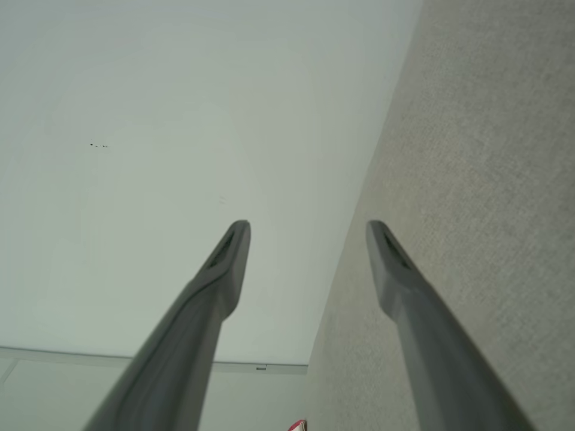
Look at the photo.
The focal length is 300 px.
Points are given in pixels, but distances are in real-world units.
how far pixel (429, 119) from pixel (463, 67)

Straight line: 4.9 cm.

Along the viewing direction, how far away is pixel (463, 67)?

About 21.4 cm from the camera.

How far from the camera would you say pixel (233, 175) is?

Roughly 64.4 cm from the viewpoint.

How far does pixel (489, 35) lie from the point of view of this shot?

Around 18.9 cm.

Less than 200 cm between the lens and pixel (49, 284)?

yes

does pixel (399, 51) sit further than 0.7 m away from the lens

no

